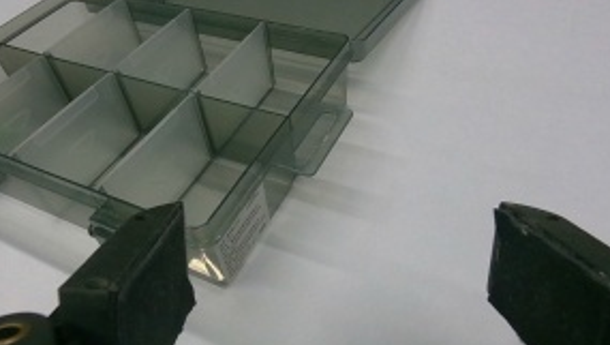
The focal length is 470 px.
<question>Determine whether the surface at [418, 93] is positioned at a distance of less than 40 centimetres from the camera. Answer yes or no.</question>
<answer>Yes.</answer>
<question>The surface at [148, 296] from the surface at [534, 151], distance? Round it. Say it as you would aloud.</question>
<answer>Twenty centimetres.</answer>
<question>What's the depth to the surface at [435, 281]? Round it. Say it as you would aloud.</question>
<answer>Eighteen centimetres.</answer>
